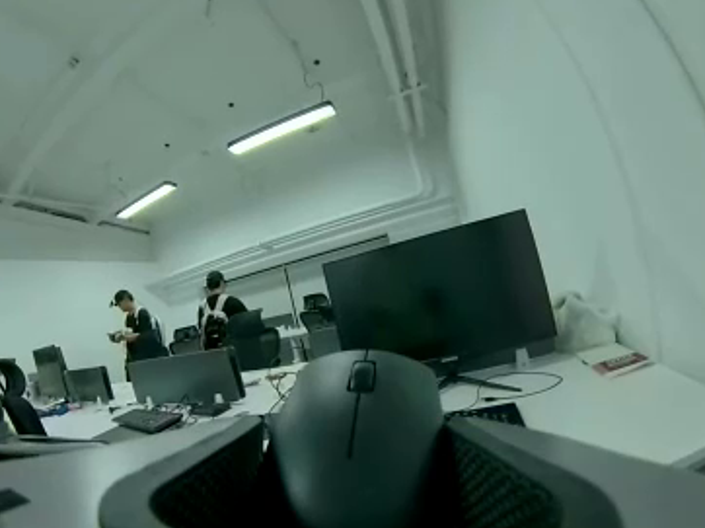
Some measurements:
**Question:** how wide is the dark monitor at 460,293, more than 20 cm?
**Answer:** Yes

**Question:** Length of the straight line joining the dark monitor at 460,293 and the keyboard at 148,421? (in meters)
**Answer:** 1.192 m

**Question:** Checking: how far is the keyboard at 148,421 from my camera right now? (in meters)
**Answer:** 0.902 m

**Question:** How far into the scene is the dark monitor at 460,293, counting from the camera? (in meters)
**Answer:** 0.765 m

